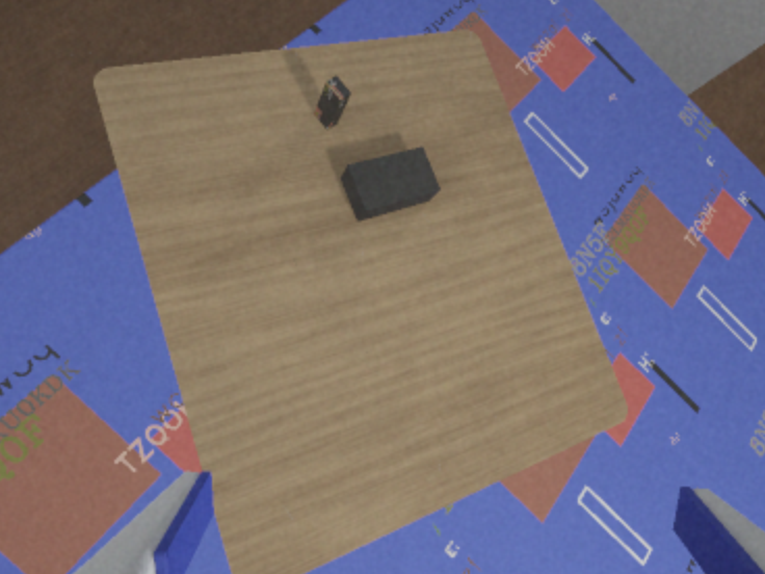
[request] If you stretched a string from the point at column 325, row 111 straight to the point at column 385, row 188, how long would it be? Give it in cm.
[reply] Around 9 centimetres
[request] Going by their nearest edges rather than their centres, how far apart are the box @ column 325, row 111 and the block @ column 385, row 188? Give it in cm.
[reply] Around 5 centimetres
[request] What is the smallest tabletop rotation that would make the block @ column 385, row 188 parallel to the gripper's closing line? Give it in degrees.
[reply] Around 24°
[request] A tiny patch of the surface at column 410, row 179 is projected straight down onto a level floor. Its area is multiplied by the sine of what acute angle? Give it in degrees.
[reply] Around 90°
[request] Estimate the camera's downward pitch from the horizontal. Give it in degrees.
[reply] Around 67°
